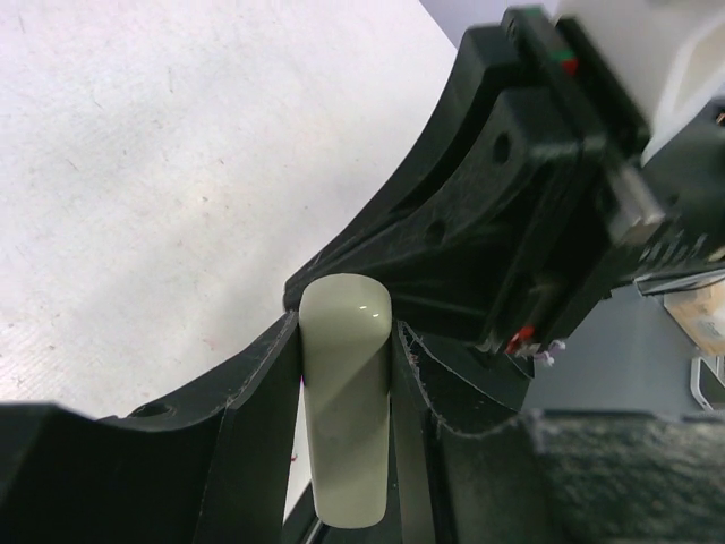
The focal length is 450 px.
How far from the camera would you say the spot at 446,142 is? In centimeters, please.

13.2 centimetres

What's the camera depth reading for the spot at 47,258? In centimeters, please.

27.9 centimetres

I need the actual distance from the spot at 47,258 to the spot at 446,142, not the on-screen one. In centimeters, please.

26.9 centimetres

Please estimate how far the spot at 634,239 lies from the spot at 613,257. In centimeters, please.

1.2 centimetres

What's the distance from my viewpoint to the spot at 229,362? In centimeters, please.

10.1 centimetres

Q: distance between the spot at 434,428 and the spot at 229,362? In centimeters, please.

5.6 centimetres

Camera distance of the spot at 634,239? In centimeters, please.

10.1 centimetres

The spot at 500,116 is how far from the camera? In centimeters, please.

10.5 centimetres

